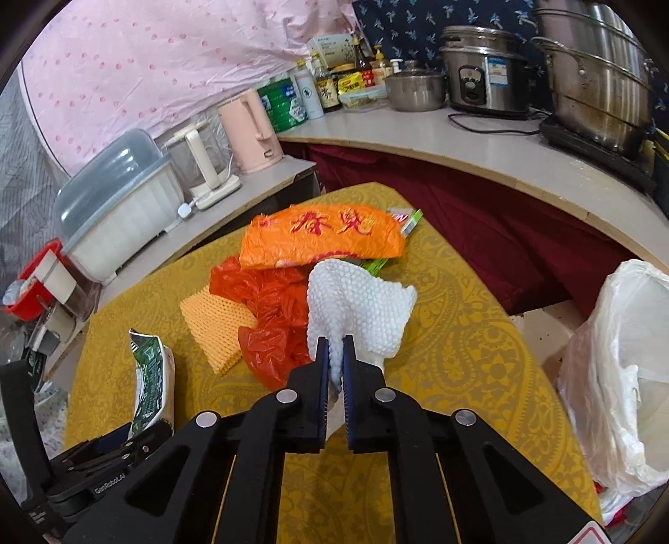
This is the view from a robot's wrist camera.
What's the distance to the spot at column 230, row 224 from the camera position?
Answer:
56.3 centimeters
Give me the depth of the spot at column 259, row 283.
Answer:
21.5 centimeters
Give me the depth of the spot at column 545, row 296.
Answer:
45.2 centimeters
Is the spot at column 214, row 202 farther from the camera than the spot at column 430, row 308, or is it the other way around?
Answer:
the spot at column 214, row 202
What's the depth to the spot at column 176, row 192?
Answer:
56.5 centimeters
i need the depth for the spot at column 215, row 304
Answer:
27.6 centimeters
